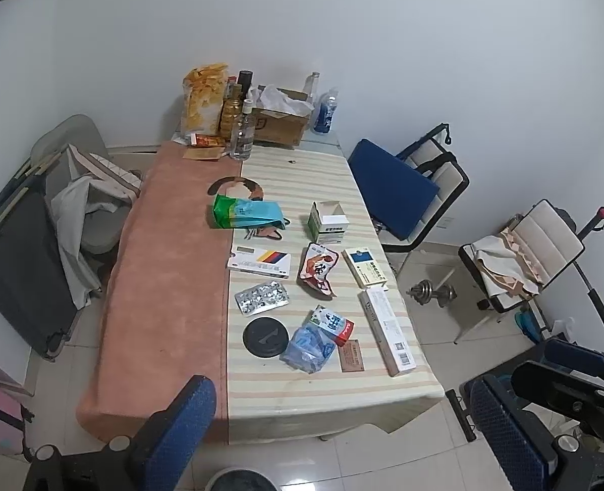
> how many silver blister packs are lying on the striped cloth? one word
One
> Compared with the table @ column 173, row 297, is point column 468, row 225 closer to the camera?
no
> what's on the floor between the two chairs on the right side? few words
a metal dumbbell
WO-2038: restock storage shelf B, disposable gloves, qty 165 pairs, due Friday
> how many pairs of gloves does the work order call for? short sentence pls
The work order calls for 165 pairs of gloves.
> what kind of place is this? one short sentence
It's an indoor room with white walls and a pale tiled floor.
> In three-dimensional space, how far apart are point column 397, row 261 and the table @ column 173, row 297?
~151.7 cm
